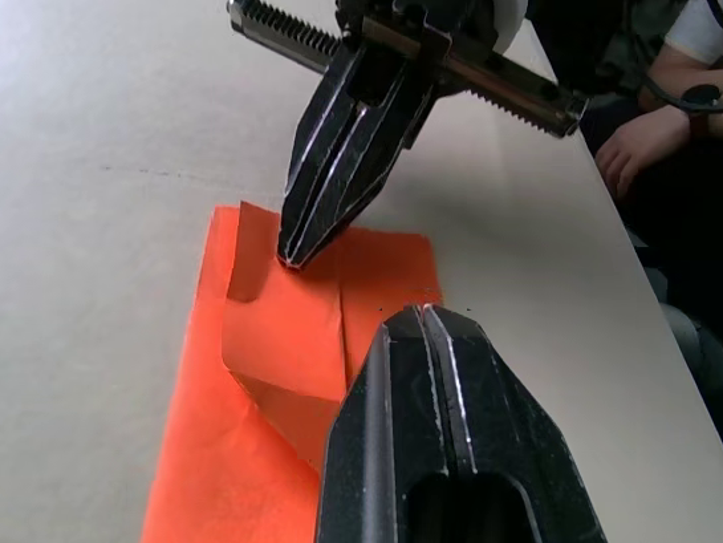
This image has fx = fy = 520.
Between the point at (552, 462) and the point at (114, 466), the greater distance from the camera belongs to the point at (114, 466).
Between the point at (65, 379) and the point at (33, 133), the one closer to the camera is the point at (65, 379).
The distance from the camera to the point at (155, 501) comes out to 10.9 cm.
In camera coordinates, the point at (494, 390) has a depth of 6.5 cm.
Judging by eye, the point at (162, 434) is 11.9 cm from the camera.
